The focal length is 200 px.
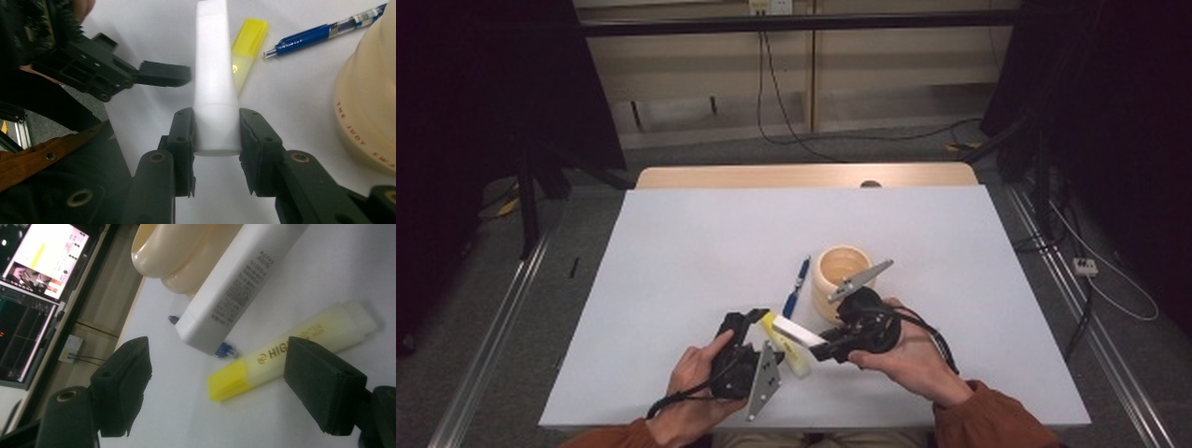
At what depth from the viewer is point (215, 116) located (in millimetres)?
81

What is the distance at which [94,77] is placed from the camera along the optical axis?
0.478 feet

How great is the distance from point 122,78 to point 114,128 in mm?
81

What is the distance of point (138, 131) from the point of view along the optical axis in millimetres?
201

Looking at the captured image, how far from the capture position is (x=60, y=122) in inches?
16.87

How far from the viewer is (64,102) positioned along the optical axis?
0.397 metres

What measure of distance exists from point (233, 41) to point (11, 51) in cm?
16.1

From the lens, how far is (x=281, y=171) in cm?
6.3

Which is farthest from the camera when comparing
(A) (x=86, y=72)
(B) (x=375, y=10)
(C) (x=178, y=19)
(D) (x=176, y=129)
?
(C) (x=178, y=19)

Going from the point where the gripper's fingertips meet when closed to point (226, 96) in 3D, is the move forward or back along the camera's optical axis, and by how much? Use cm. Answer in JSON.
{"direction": "back", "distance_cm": 2.8}

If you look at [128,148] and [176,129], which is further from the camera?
[128,148]

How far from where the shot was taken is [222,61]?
9.0 cm

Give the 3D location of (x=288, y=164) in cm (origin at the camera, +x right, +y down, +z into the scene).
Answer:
(2.8, 1.6, 6.2)

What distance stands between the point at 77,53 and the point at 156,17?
140mm

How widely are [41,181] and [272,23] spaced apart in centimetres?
37.3

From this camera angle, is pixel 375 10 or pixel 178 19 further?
pixel 178 19

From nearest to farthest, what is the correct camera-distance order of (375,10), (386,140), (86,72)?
(386,140)
(86,72)
(375,10)

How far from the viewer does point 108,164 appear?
30.4cm

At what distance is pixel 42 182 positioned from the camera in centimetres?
29.8

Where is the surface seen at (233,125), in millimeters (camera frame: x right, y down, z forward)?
(14, 6, 82)

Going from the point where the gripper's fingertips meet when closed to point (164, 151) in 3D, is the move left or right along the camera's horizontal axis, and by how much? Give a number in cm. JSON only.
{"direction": "left", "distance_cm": 2.0}

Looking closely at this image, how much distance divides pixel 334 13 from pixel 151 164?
0.698ft

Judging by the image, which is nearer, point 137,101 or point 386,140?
point 386,140

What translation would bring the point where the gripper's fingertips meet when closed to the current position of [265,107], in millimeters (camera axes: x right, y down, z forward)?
(49, -11, 62)

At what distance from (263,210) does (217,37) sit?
12.8 cm

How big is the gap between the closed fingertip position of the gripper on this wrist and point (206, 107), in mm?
31

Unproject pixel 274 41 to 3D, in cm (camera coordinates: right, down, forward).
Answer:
(7.3, -6.6, 19.1)
